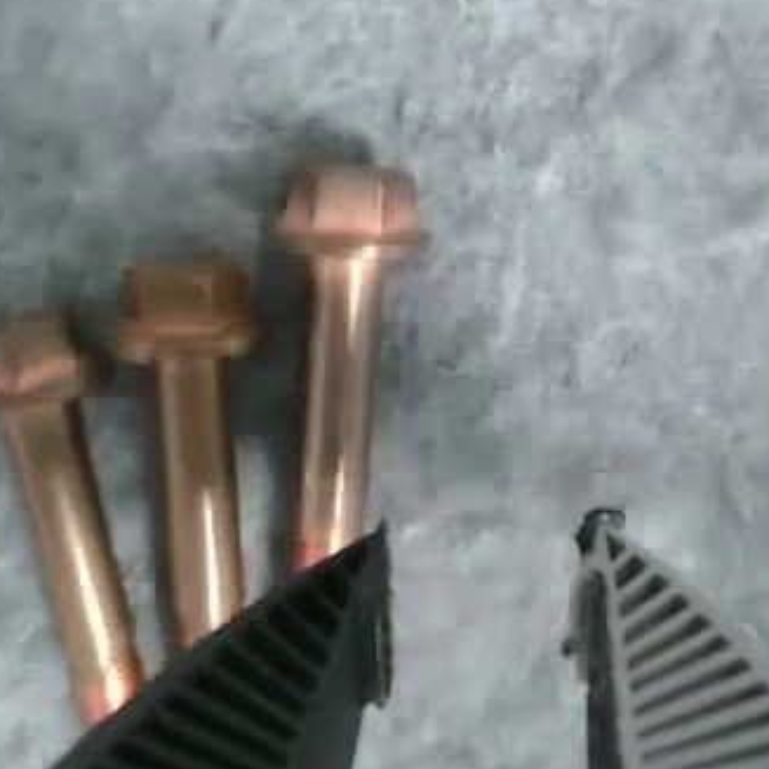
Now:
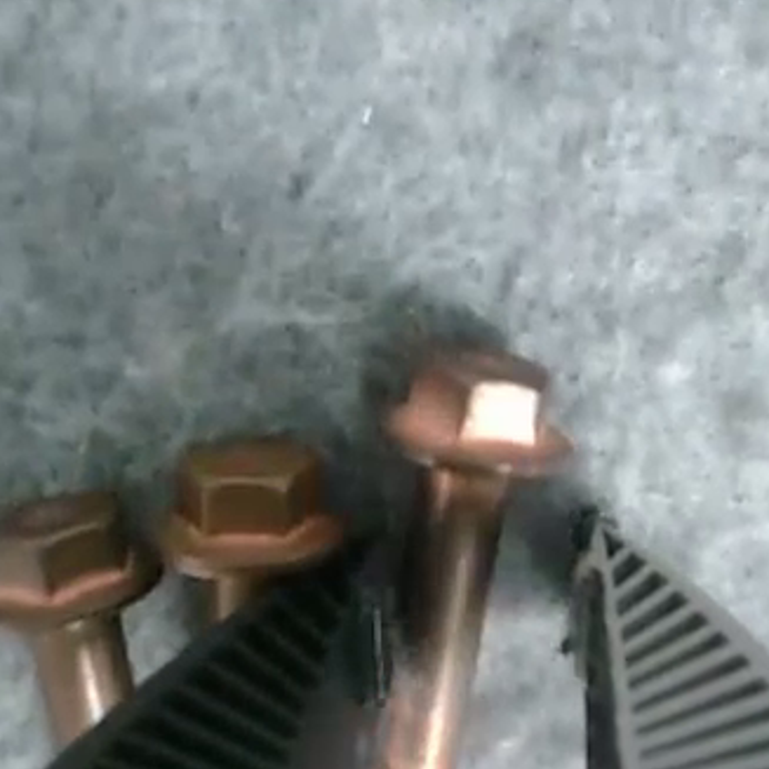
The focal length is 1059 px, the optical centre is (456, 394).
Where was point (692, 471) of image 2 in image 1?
[568, 269]
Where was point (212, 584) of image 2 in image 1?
[155, 369]
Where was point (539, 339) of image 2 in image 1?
[429, 157]
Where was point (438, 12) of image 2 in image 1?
out of view
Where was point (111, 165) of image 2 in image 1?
[55, 20]
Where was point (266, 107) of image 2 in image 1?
out of view
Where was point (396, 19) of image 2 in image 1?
out of view
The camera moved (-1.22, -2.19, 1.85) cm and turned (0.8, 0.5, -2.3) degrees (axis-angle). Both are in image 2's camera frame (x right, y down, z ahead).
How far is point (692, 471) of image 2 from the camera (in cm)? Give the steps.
Match in image 1: (568, 269)
Lens distortion: small
Without the rotation = (568, 269) rotated by (-0.8, -0.5, 2.3) degrees = (563, 288)
Parallax in y = 288 - 471 = -183 px
Pixels from centre = 288 - 394 = -106 px
Depth = (focal length * move down - pixels from centre * move ahead) / parallax = (1059 * (-2.19) - (-106) * 1.85) / (-183) = (-2319.21 - (-196.1)) / (-183) = -2123.11 / (-183) = 11.6 cm
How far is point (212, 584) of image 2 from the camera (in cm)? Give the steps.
Match in image 1: (155, 369)
Lens distortion: small
Without the rotation = (155, 369) rotated by (-0.8, -0.5, 2.3) degrees = (146, 371)
Parallax in y = 371 - 584 = -213 px
Pixels from centre = 371 - 394 = -23 px
Depth = (focal length * move down - pixels from centre * move ahead) / parallax = (1059 * (-2.19) - (-23) * 1.85) / (-213) = (-2319.21 - (-42.55)) / (-213) = -2276.66 / (-213) = 10.7 cm
